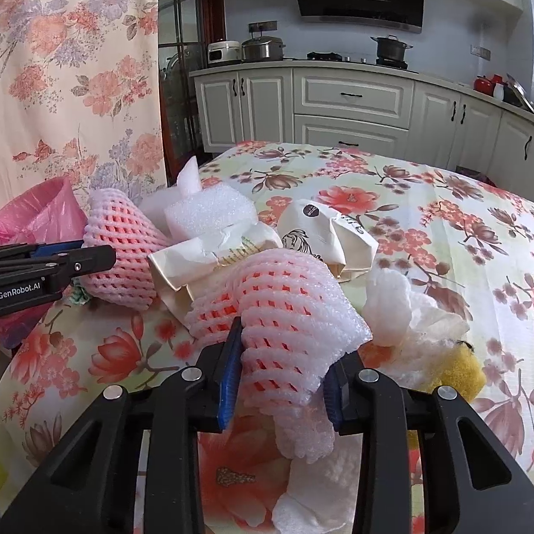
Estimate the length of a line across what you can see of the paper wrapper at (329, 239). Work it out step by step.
Actual size ≈ 8.7 cm
Endpoints: (283, 210), (371, 266)
Apparent size = √((371 - 283)² + (266 - 210)²) = 104 px
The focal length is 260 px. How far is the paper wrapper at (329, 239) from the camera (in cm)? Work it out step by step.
Distance from the camera = focal length · actual size / apparent size = 260 · 8.7 / 104 = 21.8 cm
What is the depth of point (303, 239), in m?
0.197
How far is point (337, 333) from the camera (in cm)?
8.9
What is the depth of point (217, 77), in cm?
147.8
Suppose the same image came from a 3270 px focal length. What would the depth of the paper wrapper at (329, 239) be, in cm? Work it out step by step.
Distance from the camera = focal length · actual size / apparent size = 3270 · 8.7 / 104 = 273.5 cm
